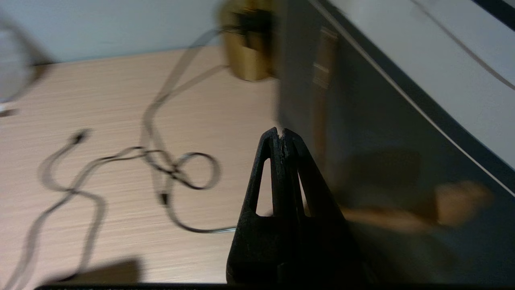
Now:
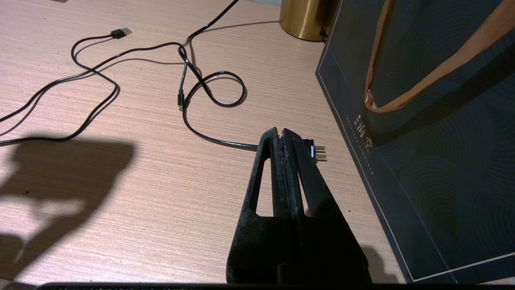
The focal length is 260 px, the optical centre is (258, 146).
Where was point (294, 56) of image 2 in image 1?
[251, 106]
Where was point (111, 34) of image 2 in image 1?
[72, 140]
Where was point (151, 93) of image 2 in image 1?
[133, 196]
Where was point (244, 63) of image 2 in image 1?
[207, 131]
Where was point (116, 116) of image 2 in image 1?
[110, 233]
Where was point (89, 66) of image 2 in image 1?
[66, 185]
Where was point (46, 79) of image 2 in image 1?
[32, 215]
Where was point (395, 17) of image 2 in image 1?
[327, 120]
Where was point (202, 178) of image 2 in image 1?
[206, 273]
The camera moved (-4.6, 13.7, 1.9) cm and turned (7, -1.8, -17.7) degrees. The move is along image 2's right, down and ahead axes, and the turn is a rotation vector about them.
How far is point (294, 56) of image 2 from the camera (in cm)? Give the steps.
In image 1: (251, 106)
Lens distortion: small
Without the rotation = (251, 106) rotated by (-7, 1.8, 17.7) degrees = (267, 139)
Parallax in y = 139 - 56 = 83 px
Pixels from centre = 139 - 146 = -7 px
Depth = (focal length * move down - pixels from centre * move ahead) / parallax = (260 * 13.7 - (-7) * 1.9) / 83 = (3562 - (-13.3)) / 83 = 3575.3 / 83 = 43.1 cm
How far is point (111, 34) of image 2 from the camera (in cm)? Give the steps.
In image 1: (72, 140)
Lens distortion: small
Without the rotation = (72, 140) rotated by (-7, 1.8, 17.7) degrees = (91, 118)
Parallax in y = 118 - 34 = 84 px
Pixels from centre = 118 - 146 = -28 px
Depth = (focal length * move down - pixels from centre * move ahead) / parallax = (260 * 13.7 - (-28) * 1.9) / 84 = (3562 - (-53.2)) / 84 = 3615.2 / 84 = 43.0 cm
